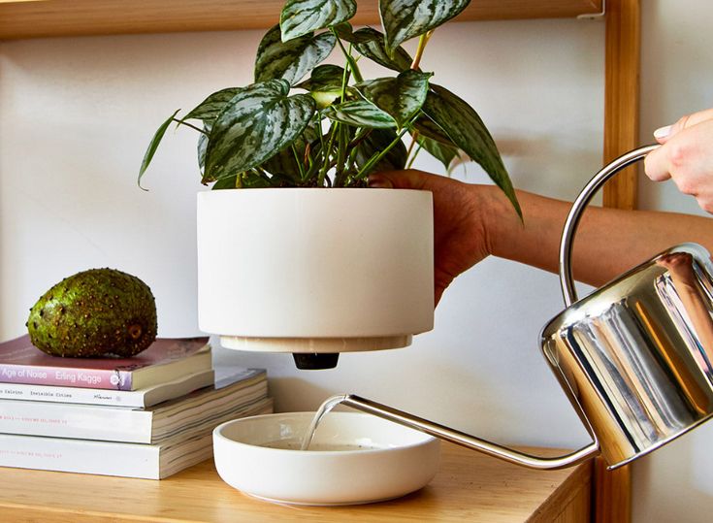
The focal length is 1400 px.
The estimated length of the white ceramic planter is 0.169 meters.
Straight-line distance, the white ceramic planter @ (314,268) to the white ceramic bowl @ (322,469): 0.156 meters.
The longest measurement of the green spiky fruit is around 0.112 meters.
